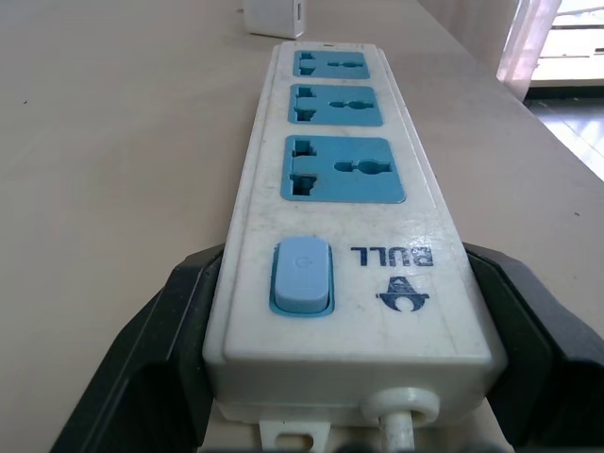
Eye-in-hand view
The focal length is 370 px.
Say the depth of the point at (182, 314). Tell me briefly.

6.6 cm, roughly.

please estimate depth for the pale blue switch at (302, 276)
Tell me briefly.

Close to 7.4 cm.

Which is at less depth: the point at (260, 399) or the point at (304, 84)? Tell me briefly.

The point at (260, 399), I think.

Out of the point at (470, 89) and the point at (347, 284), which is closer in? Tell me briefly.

It looks like the point at (347, 284) is nearer.

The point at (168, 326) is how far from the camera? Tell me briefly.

The camera is 6.4 cm from the point at (168, 326).

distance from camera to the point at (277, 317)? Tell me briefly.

Roughly 7.1 cm from the viewpoint.

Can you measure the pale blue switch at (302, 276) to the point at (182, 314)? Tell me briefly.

2.4 cm

